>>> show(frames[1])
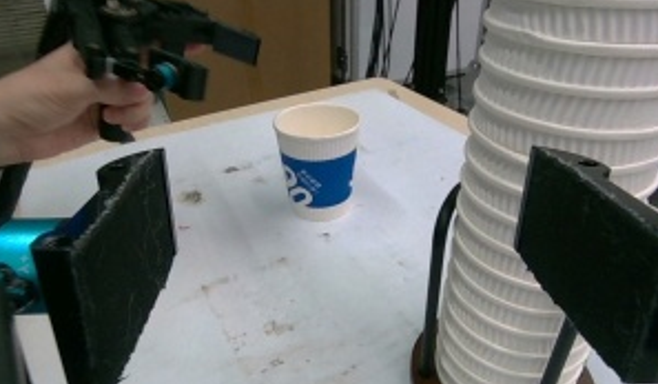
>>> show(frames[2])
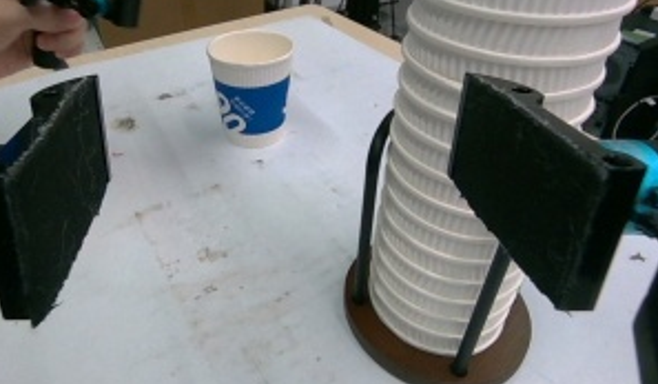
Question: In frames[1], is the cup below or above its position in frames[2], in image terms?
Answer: Below

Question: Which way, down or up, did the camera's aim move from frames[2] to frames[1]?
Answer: Up

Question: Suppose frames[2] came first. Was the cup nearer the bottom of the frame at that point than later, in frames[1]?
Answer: No

